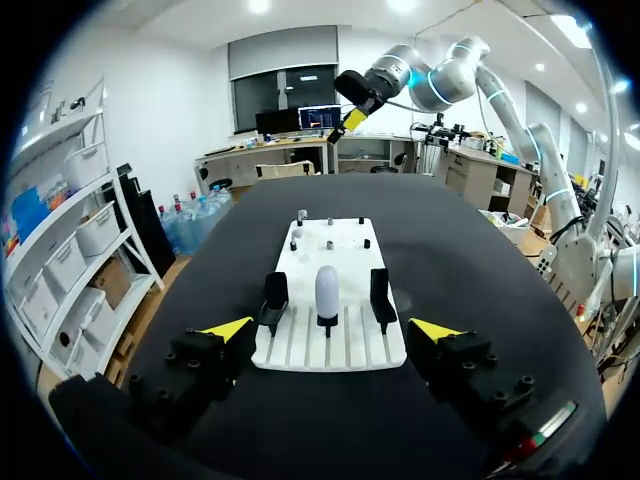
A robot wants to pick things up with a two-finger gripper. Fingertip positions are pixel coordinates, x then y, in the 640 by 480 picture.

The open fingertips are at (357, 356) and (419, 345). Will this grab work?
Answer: No

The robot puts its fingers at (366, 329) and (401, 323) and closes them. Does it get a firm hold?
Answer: Yes

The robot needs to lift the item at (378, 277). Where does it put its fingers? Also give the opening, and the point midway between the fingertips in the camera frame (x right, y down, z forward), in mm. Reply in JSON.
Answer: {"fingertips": [[353, 307], [407, 306]], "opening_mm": 62, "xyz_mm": [57, 71, 224]}

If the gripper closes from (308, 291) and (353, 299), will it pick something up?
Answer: Yes

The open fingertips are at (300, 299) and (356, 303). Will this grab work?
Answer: Yes

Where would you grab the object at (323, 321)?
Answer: [[306, 304], [349, 303]]

